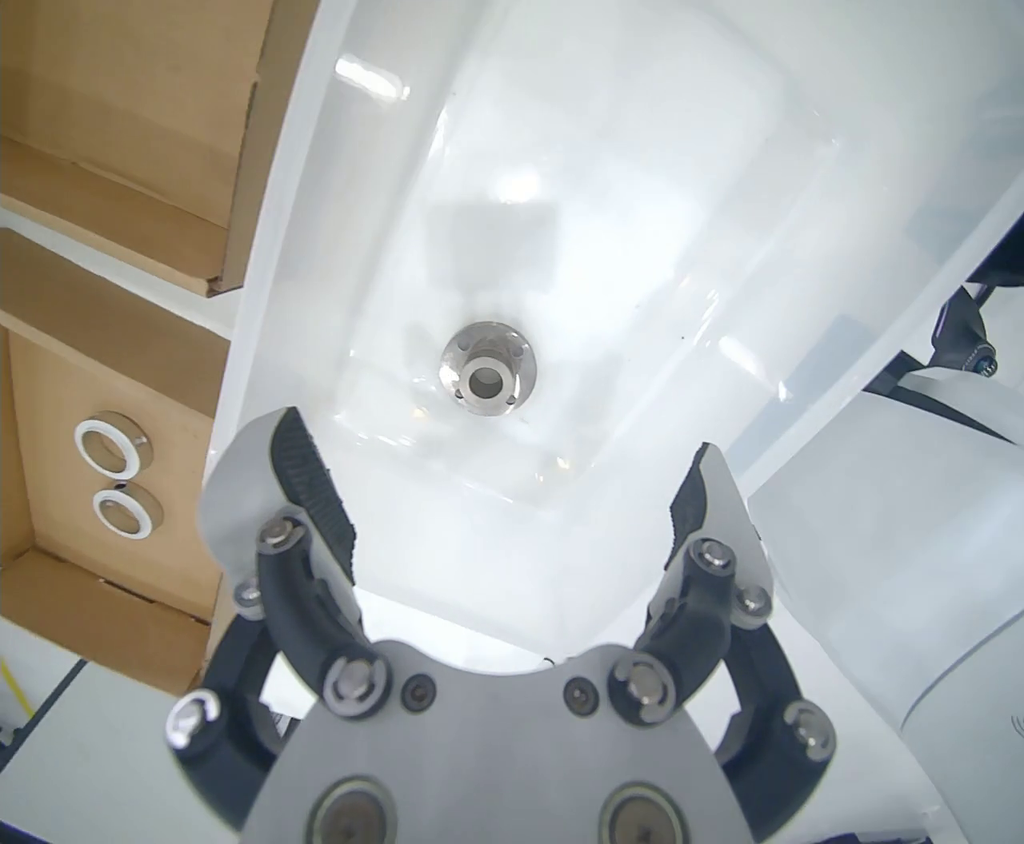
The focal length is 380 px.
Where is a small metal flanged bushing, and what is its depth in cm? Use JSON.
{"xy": [489, 364], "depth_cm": 20.3}
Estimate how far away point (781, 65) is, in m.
0.15
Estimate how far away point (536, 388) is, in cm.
23.3
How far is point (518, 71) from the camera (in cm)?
16.2
